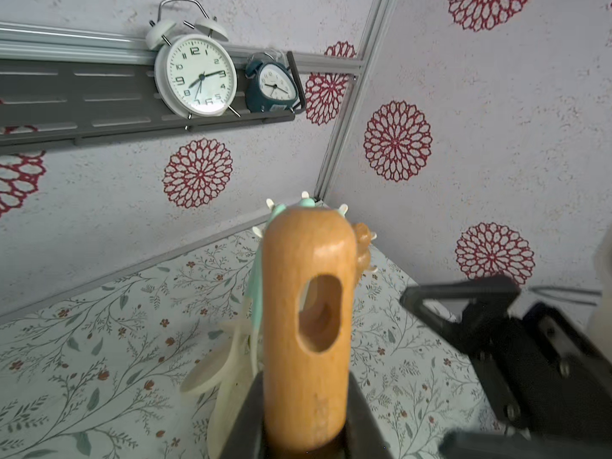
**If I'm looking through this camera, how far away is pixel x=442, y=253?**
It's roughly 0.798 m from the lens.

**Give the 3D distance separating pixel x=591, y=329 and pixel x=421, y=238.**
About 0.700 m, straight-line.

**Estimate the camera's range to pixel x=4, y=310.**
It's 0.516 m away.

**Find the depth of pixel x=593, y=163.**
Pixel x=593, y=163 sits about 0.529 m away.

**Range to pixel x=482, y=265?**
Somewhere near 0.731 m.

